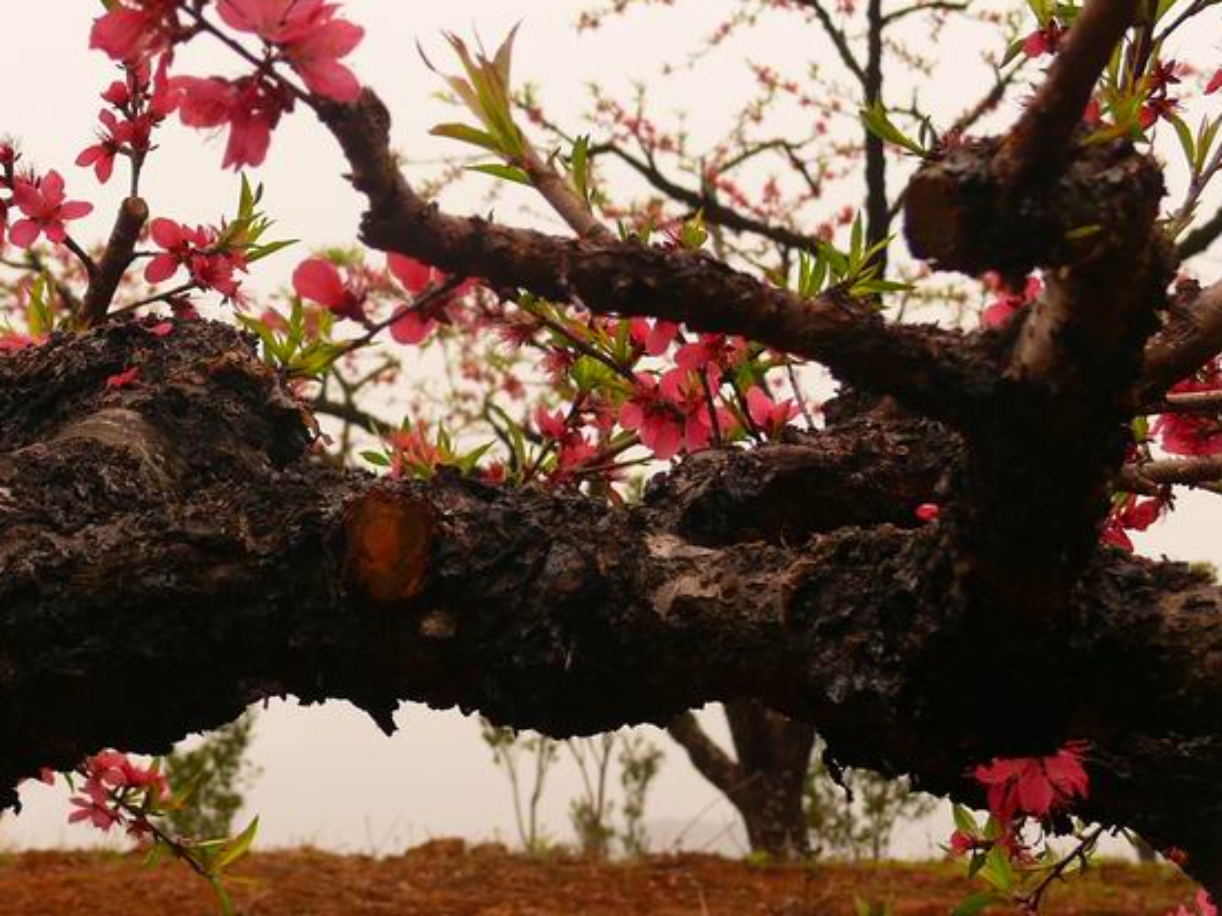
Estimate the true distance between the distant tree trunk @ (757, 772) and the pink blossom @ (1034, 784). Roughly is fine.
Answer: 258cm
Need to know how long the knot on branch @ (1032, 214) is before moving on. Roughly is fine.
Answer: 9cm
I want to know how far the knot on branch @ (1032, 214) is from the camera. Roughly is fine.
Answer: 70cm
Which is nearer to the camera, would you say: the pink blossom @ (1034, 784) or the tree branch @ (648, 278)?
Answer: the tree branch
